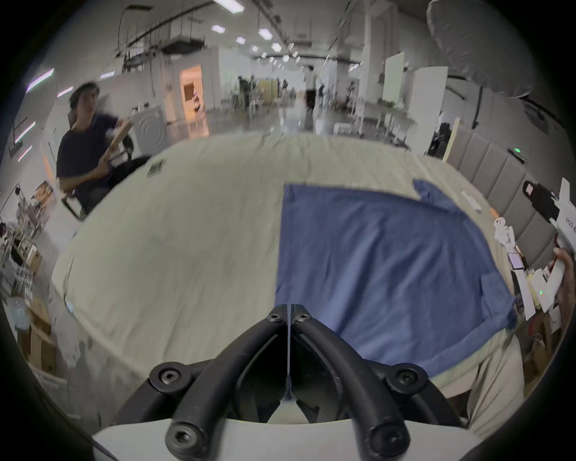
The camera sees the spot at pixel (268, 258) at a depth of 29.2 cm.
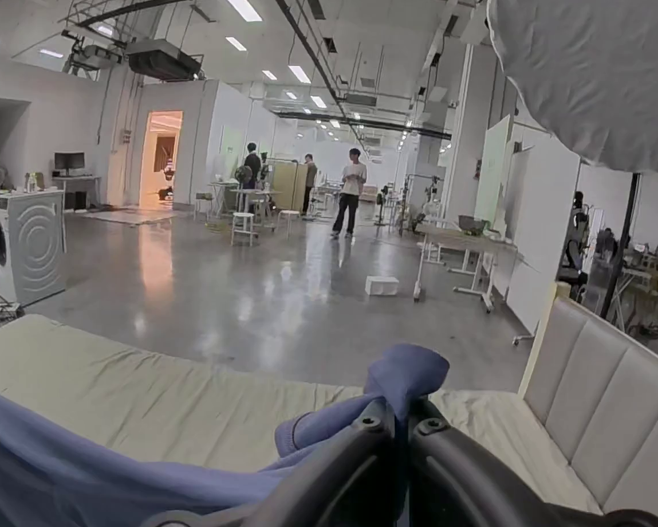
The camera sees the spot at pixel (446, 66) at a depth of 573.9 cm.
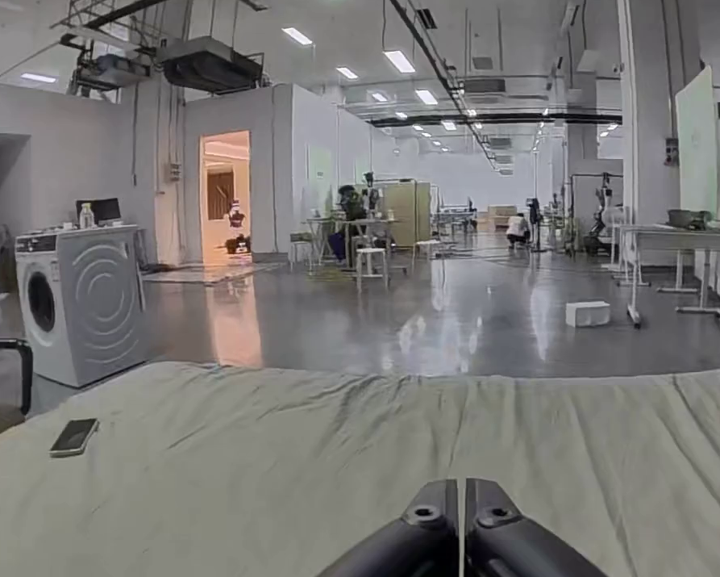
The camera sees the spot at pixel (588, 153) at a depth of 638.1 cm.
